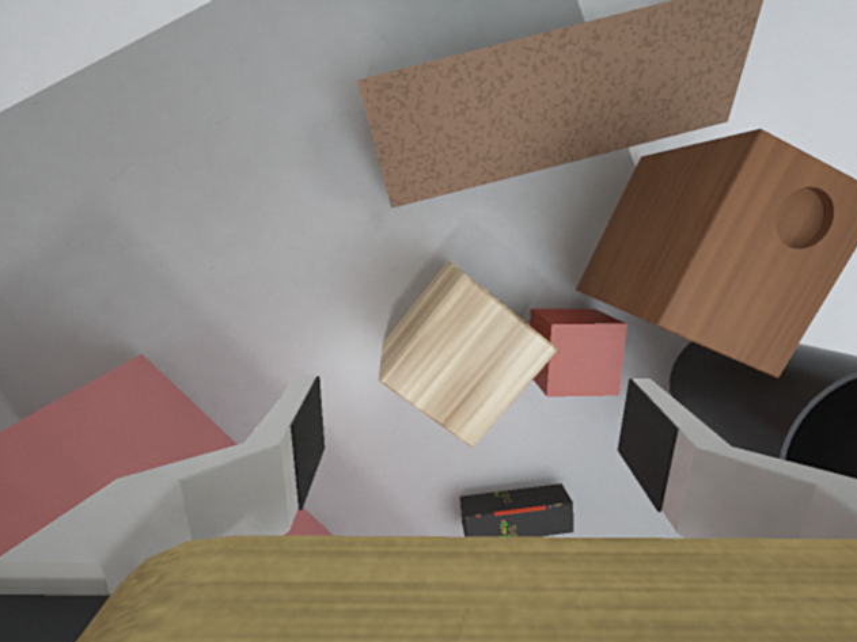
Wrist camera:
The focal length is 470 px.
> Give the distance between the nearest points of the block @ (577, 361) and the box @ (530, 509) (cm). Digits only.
6.2
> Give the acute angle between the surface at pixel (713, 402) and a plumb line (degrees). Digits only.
5
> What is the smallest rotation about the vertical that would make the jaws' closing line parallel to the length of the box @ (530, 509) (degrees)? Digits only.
6
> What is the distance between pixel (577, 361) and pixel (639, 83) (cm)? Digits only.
11.6
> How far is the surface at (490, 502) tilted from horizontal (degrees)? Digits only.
90
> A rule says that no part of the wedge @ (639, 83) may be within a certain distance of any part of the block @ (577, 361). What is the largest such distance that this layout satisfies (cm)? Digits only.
6.1
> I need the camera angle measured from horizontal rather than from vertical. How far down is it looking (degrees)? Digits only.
77
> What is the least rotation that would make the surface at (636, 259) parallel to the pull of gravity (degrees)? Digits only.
0
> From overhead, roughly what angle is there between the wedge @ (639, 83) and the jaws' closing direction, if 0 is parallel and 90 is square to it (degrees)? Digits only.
15
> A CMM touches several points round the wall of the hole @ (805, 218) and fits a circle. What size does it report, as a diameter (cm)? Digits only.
1.9
